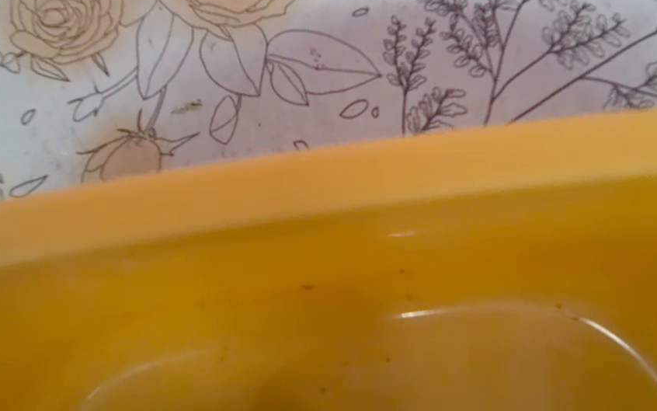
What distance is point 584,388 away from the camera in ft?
0.351

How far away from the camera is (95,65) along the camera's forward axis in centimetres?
11.2

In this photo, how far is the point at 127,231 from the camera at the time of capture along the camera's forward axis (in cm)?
4.3

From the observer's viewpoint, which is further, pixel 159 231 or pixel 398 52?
pixel 398 52

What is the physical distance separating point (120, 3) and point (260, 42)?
0.111 ft

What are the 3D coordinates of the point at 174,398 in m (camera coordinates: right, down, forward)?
(-0.030, 0.034, 0.100)

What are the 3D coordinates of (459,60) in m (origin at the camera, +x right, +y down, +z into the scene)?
(0.029, -0.031, 0.119)

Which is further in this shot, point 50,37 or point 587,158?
point 50,37

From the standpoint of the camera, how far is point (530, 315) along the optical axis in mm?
107

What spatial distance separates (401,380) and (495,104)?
5.9 centimetres

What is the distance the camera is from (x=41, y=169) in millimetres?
108

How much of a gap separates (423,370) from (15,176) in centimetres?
9.3

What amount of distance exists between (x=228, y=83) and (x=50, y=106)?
0.131 feet

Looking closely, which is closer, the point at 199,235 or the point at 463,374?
the point at 199,235

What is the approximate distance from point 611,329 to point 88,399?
0.328 ft

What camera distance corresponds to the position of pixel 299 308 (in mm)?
101

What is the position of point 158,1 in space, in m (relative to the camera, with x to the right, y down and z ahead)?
(-0.040, -0.044, 0.115)

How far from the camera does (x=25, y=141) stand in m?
0.109

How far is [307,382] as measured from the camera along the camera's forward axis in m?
0.103

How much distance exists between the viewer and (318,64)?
116mm

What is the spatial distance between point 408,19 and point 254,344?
0.075 meters
